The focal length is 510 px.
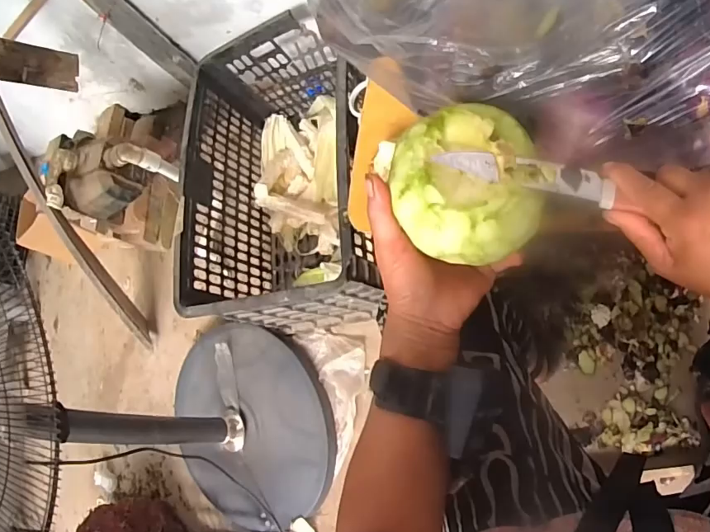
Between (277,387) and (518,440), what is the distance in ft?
2.029

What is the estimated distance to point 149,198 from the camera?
1.132m

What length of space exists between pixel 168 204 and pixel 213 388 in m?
0.454

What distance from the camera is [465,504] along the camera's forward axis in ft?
1.275

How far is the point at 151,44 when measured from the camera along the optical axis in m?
0.994

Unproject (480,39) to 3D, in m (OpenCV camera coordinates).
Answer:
(0.079, -0.155, 0.317)

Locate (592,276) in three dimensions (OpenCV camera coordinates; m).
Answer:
(0.375, 0.021, 0.745)

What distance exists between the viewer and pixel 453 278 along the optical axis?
364 mm

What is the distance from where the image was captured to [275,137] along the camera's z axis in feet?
3.387

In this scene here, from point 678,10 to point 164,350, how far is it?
1177 millimetres

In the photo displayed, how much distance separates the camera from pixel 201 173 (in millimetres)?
866

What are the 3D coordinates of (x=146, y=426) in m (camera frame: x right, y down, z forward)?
(-0.379, 0.268, 0.788)

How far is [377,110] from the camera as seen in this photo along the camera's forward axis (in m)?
0.630

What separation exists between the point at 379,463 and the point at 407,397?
5.2 centimetres

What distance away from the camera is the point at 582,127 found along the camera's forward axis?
0.353m

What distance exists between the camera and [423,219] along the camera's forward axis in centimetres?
31.8
